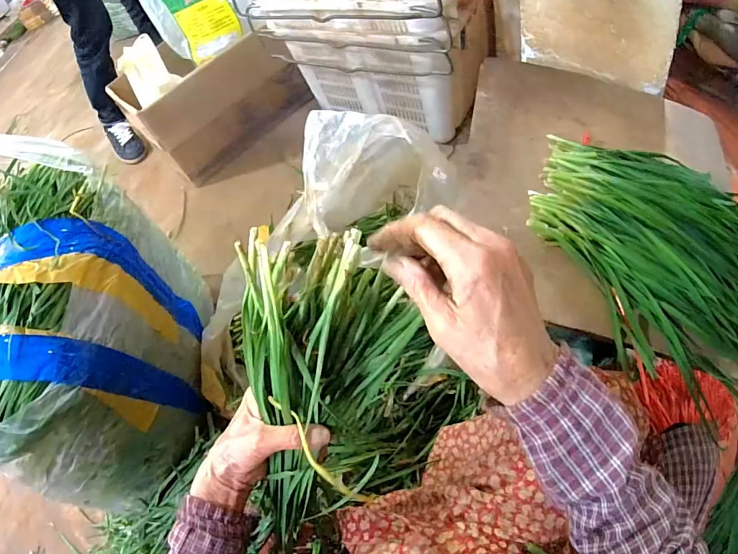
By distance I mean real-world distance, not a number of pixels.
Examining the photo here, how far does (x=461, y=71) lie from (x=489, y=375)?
2.938 ft

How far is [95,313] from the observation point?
487 millimetres

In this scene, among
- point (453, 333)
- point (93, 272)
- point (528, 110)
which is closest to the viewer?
point (453, 333)

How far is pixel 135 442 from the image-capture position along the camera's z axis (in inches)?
22.55

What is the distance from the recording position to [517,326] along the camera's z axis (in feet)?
0.777

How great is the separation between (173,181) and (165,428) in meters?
0.872

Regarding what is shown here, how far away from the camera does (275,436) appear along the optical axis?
0.329 metres

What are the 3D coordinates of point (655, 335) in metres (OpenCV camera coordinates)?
(0.341, 0.055, 0.437)

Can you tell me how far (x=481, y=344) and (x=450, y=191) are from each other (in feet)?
1.147

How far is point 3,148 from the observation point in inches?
18.55

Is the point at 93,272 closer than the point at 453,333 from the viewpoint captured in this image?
No

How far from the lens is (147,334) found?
58.8cm

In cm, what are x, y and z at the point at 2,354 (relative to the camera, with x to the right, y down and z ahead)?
(-45.3, 8.9, 40.7)

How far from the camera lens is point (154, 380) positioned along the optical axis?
623 mm

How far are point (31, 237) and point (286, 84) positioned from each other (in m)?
0.846

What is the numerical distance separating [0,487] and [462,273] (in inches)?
55.82

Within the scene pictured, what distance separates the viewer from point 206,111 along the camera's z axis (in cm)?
104.7

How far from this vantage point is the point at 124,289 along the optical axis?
21.32 inches

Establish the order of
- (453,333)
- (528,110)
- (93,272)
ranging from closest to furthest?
(453,333), (93,272), (528,110)

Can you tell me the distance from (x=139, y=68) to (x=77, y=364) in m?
0.873

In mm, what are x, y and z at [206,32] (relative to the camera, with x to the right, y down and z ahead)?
(-415, -703, 1050)

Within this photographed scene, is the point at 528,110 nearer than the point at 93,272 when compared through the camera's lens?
No
